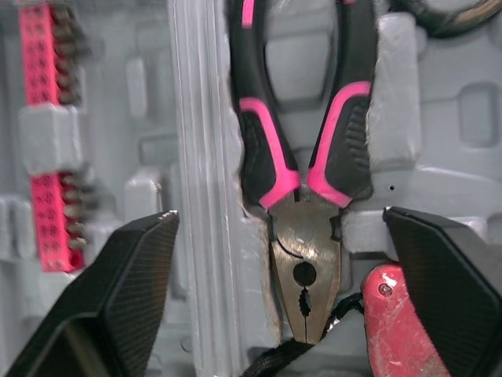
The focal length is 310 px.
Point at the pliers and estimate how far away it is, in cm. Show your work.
Position in the image: (306, 247)
Edges: (241, 172), (369, 172)
Size in pixels = 369 - 241 = 128 px
Actual size ~ 5.0 cm
Distance from the camera = focal length * actual size / size in pixels = 310 * 5.0 / 128 = 12.1 cm
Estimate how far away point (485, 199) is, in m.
0.116
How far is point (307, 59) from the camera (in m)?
0.131
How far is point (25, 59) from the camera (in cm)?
14.2
